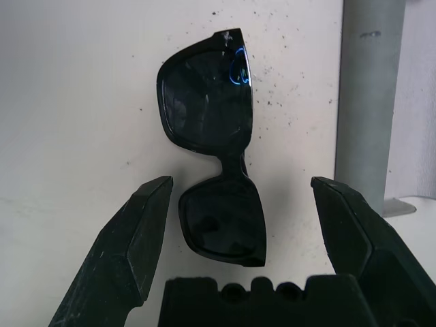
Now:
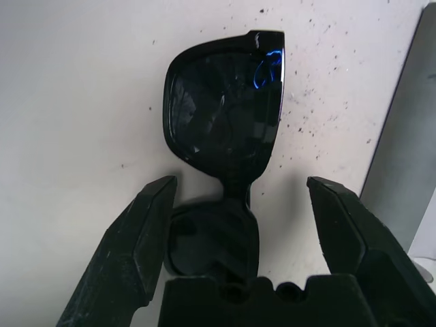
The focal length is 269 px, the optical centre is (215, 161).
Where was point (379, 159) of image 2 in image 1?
[342, 114]
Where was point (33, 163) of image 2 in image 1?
[55, 174]
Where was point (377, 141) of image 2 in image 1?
[338, 100]
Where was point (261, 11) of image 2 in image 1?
[213, 13]
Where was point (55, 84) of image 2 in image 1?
[62, 105]
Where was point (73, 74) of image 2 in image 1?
[75, 94]
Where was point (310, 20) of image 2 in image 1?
[254, 12]
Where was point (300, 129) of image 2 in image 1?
[269, 102]
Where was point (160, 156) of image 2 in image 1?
[157, 148]
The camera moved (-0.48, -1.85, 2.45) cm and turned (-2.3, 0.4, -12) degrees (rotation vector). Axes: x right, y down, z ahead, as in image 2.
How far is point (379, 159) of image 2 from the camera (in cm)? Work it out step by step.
Match in image 1: (342, 114)
Lens distortion: small
Corrected for the turn = (342, 114) rotated by (2.3, -0.4, 12) degrees = (349, 130)
Disparity in x = 349 − 379 = -30 px
Pixels from centre = 349 − 215 = 134 px
Depth = (focal length × move right − pixels from centre × move ahead) ÷ disparity = (269 × (-0.48) − 134 × 2.45) ÷ (-30) = (-129.12 − 328.3) ÷ (-30) = -457.42 ÷ (-30) = 15.2 cm
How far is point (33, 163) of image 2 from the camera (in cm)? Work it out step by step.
Match in image 1: (55, 174)
Lens distortion: small
Corrected for the turn = (55, 174) rotated by (2.3, -0.4, 12) degrees = (54, 129)
Disparity in y = 129 − 163 = -34 px
Pixels from centre = 129 − 161 = -32 px
Depth = (focal length × move down − pixels from centre × move ahead) ÷ disparity = (269 × (-1.85) − (-32) × 2.45) ÷ (-34) = (-497.65 − (-78.4)) ÷ (-34) = -419.25 ÷ (-34) = 12.3 cm
